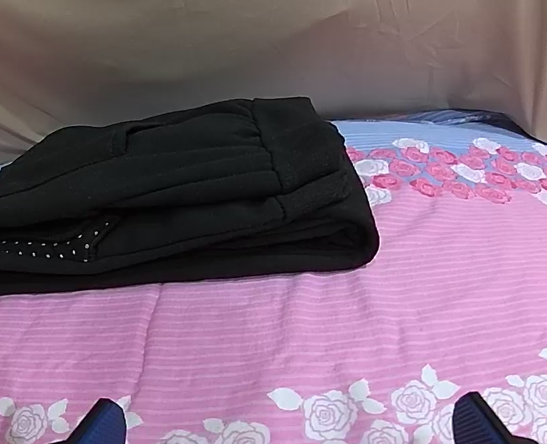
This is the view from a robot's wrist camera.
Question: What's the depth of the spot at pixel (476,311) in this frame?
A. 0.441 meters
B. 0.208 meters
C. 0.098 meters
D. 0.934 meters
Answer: B

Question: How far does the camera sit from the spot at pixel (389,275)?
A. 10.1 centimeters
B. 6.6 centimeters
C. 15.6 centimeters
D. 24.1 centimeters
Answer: D

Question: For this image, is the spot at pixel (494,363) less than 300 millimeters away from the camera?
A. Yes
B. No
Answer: A

